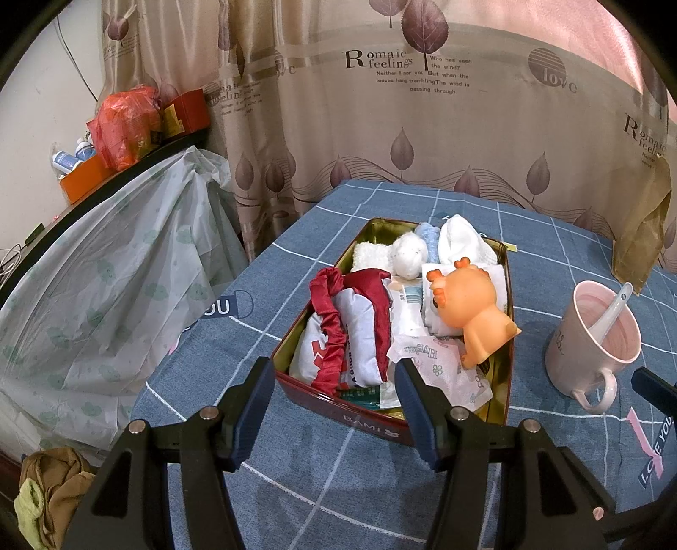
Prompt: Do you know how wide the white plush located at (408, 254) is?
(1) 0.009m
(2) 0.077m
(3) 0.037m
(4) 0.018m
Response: 3

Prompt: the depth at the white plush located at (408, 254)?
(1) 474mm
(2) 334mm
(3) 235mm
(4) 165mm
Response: 3

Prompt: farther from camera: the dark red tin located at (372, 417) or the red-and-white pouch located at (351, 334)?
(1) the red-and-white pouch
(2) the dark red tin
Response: 1

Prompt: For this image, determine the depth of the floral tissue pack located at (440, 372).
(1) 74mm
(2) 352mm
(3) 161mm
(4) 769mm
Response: 3

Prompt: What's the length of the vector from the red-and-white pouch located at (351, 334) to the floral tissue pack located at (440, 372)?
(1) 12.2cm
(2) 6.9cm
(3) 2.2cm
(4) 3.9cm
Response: 2

